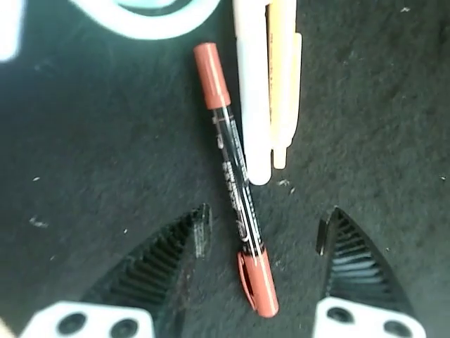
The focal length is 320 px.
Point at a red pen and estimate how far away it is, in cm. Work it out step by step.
Pixel: (236, 186)
Edges: (201, 43), (265, 317)
Size in the image = sqrt((265 - 201)^2 + (317 - 43)^2) = 281 px
Actual size ≈ 14.9 cm
Distance from the camera = focal length * actual size / size in the image = 320 * 14.9 / 281 = 17.0 cm
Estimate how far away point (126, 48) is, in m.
0.14
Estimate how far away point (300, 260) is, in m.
0.19
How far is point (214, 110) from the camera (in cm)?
14.4
